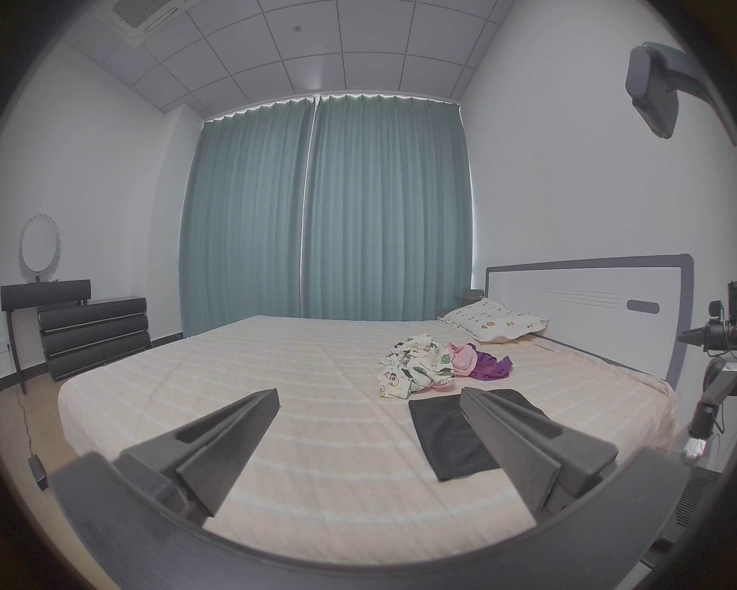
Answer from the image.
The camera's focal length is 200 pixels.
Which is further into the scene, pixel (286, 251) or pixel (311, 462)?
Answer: pixel (286, 251)
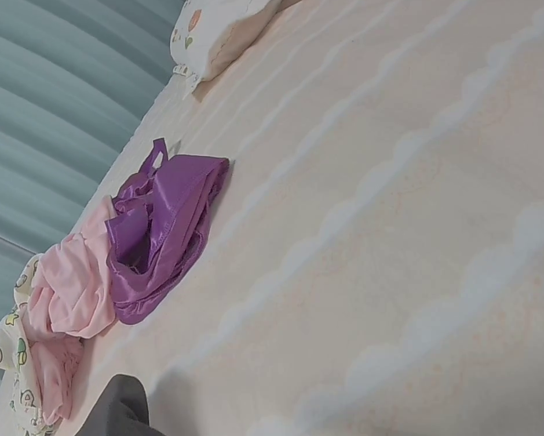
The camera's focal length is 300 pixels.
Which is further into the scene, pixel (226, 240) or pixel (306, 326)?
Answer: pixel (226, 240)
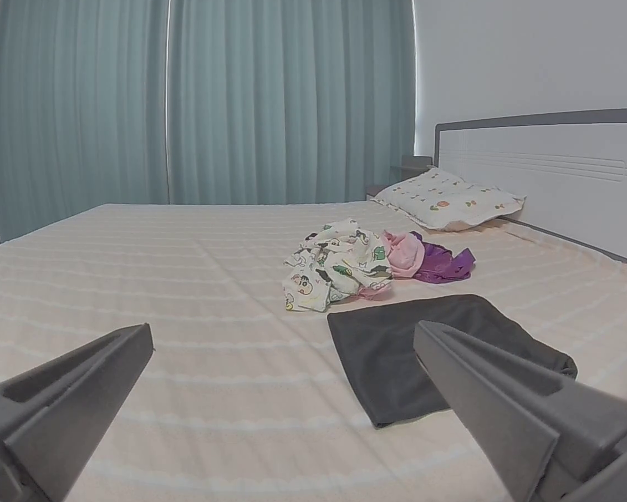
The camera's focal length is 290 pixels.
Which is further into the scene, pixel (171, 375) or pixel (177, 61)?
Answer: pixel (177, 61)
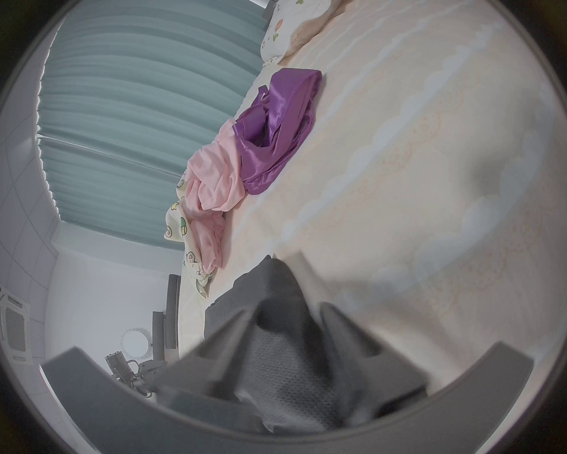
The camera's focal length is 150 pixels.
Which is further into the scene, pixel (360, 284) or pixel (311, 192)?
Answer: pixel (311, 192)
